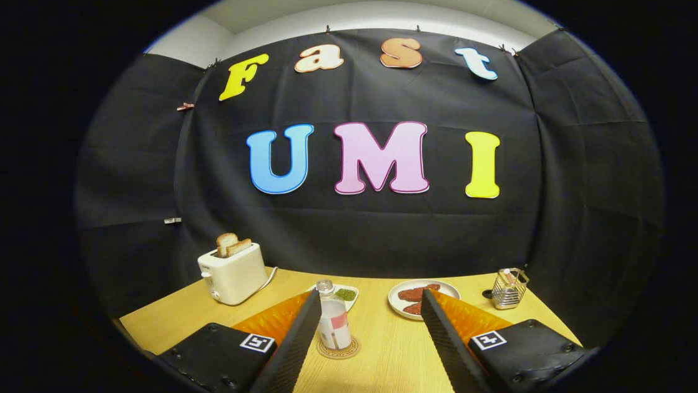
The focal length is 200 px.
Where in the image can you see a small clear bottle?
(333, 323)

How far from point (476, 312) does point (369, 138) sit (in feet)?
2.35

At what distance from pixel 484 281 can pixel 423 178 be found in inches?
18.44

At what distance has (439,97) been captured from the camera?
2.186 feet

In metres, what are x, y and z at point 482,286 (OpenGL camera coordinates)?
(0.414, -0.321, -0.481)

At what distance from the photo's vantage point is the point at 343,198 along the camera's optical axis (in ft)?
2.48

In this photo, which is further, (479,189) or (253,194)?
(253,194)

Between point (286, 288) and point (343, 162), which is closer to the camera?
point (286, 288)

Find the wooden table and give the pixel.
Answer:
[380, 376]

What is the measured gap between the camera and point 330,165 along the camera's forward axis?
2.488 ft

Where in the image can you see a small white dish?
(344, 293)

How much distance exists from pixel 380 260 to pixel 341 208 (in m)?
0.27

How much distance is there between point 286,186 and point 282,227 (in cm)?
19.5

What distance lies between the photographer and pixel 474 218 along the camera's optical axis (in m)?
0.66

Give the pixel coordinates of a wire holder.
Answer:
[509, 287]

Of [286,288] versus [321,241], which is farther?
[321,241]

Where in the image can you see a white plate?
(419, 298)

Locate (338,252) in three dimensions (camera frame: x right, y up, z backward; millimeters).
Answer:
(-44, -250, -771)

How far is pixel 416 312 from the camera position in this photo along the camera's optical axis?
36.6 cm

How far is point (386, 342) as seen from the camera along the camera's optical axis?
28.4 cm

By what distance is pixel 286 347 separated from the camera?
0.06 metres

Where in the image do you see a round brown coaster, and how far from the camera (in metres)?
[341, 353], 0.258 metres

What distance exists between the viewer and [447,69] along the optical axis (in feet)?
2.13
